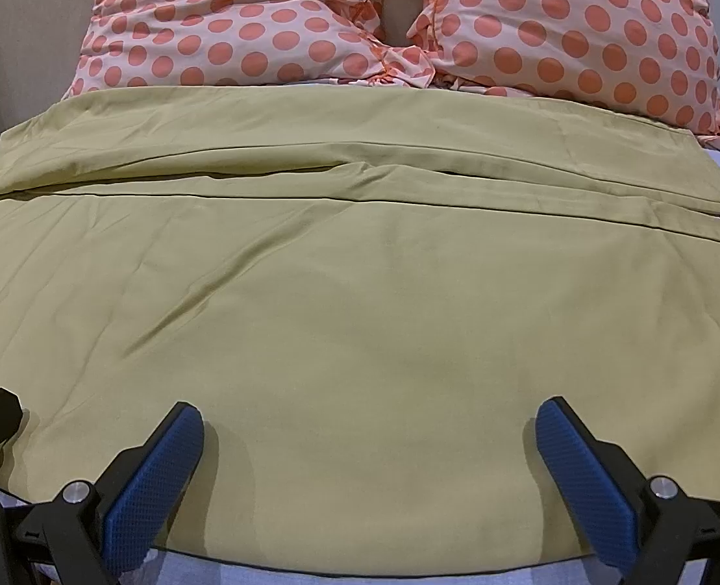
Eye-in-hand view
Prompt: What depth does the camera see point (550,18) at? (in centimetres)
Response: About 28.7 centimeters

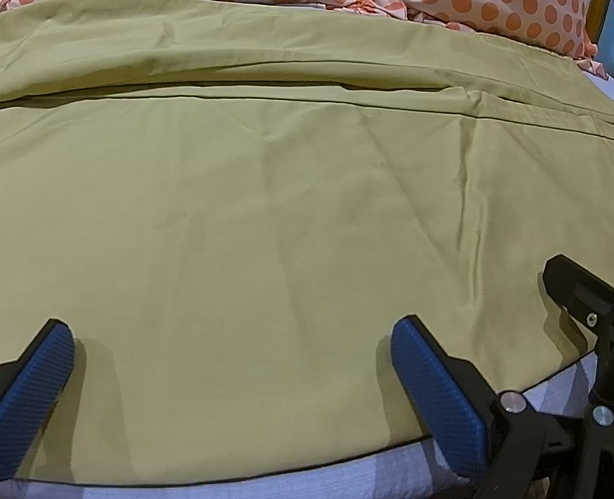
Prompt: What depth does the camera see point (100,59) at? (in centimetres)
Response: About 18.8 centimeters

